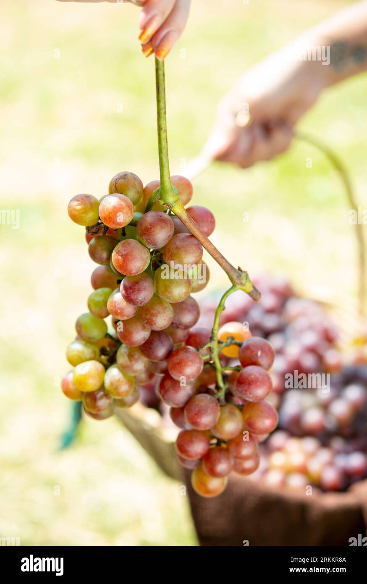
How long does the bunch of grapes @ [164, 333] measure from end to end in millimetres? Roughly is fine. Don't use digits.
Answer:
one hundred eighty-three millimetres
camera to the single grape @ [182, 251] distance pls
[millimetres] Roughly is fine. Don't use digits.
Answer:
four hundred forty-eight millimetres
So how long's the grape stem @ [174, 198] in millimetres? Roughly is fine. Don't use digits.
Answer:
one hundred thirty-three millimetres
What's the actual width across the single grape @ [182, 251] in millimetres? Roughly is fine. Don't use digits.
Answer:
twenty-one millimetres
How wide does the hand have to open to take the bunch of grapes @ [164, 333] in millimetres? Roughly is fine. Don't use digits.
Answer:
one hundred six millimetres
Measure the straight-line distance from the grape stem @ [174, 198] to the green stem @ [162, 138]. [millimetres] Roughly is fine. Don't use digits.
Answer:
thirty-one millimetres
